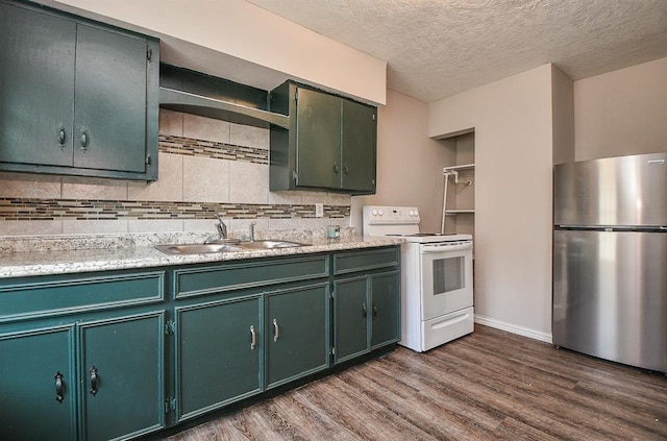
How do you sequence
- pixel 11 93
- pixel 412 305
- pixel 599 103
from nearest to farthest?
pixel 11 93, pixel 412 305, pixel 599 103

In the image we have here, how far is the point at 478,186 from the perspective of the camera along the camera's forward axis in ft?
11.6

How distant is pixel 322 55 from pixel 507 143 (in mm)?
2032

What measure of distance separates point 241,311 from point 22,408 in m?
0.91

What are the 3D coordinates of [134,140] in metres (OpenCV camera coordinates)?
(-1.08, -0.44, 1.80)

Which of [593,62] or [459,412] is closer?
[459,412]

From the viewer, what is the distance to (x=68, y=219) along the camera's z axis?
185cm

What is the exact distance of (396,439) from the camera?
1.66m

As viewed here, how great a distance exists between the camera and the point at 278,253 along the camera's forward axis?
1909 mm

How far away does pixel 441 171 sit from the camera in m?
4.12

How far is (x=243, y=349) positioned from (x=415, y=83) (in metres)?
3.00

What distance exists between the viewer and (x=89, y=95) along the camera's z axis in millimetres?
1683

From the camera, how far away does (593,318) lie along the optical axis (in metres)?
2.58

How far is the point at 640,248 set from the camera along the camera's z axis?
2.39 m

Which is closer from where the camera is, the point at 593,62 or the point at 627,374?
the point at 627,374

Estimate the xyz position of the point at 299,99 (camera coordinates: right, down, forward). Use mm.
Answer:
(-248, -886, 2430)

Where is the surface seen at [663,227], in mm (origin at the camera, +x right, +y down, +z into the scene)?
(2301, 51, 2312)

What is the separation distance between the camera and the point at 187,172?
224cm

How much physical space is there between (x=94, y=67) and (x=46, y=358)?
1.39 metres

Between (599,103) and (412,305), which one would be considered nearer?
(412,305)

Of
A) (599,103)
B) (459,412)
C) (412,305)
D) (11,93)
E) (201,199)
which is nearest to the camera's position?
(11,93)

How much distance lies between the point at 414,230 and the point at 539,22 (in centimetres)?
197

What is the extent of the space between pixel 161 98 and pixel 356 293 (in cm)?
175
